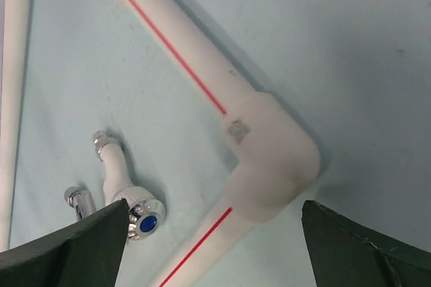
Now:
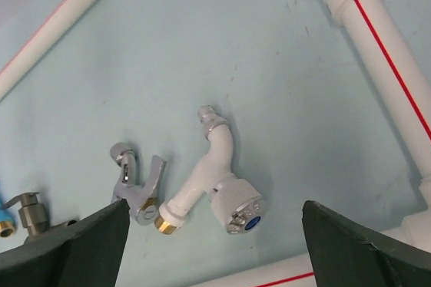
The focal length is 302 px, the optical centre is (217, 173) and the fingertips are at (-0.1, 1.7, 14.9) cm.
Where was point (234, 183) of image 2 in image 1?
[127, 191]
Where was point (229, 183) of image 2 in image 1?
[124, 191]
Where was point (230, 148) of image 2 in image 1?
[122, 163]
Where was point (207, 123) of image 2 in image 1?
[97, 147]
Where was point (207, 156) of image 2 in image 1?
[106, 177]
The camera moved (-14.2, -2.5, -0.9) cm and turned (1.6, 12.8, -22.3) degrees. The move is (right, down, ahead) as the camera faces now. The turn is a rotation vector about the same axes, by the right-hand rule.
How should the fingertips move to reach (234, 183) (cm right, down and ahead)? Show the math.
Same point in image 1: (127, 191)
Lens distortion: small
Corrected for the turn = (127, 191) rotated by (-1.6, -12.8, 22.3) degrees = (47, 149)
Parallax in x = 47 - 234 = -187 px
Pixels from centre = 47 - 217 = -170 px
Depth = (focal length * move right - pixels from centre * move ahead) / parallax = (302 * (-14.2) - (-170) * (-0.9)) / (-187) = (-4288.4 - 153) / (-187) = -4441.4 / (-187) = 23.8 cm
Right of the camera = (x - centre x) * depth / focal length = (234 - 217) * 23.8 / 302 = 1.3 cm
Down from the camera = (y - centre y) * depth / focal length = (183 - 173) * 23.8 / 302 = 0.8 cm
Offset = (right, down, depth) - fingertips = (1.3, 0.8, 23.8) - (-0.1, 1.7, 14.9) = (1.4, -0.9, 8.9) cm
Would closing now pinch that exact spot? no
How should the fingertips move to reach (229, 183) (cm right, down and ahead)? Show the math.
Same point in image 1: (124, 191)
Lens distortion: small
Corrected for the turn = (124, 191) rotated by (-1.6, -12.8, 22.3) degrees = (43, 147)
Parallax in x = 43 - 229 = -186 px
Pixels from centre = 43 - 217 = -174 px
Depth = (focal length * move right - pixels from centre * move ahead) / parallax = (302 * (-14.2) - (-174) * (-0.9)) / (-186) = (-4288.4 - 156.6) / (-186) = -4445 / (-186) = 23.9 cm
Right of the camera = (x - centre x) * depth / focal length = (229 - 217) * 23.9 / 302 = 0.9 cm
Down from the camera = (y - centre y) * depth / focal length = (183 - 173) * 23.9 / 302 = 0.8 cm
Offset = (right, down, depth) - fingertips = (0.9, 0.8, 23.9) - (-0.1, 1.7, 14.9) = (1.0, -0.9, 9.0) cm
Would closing now pinch that exact spot? no
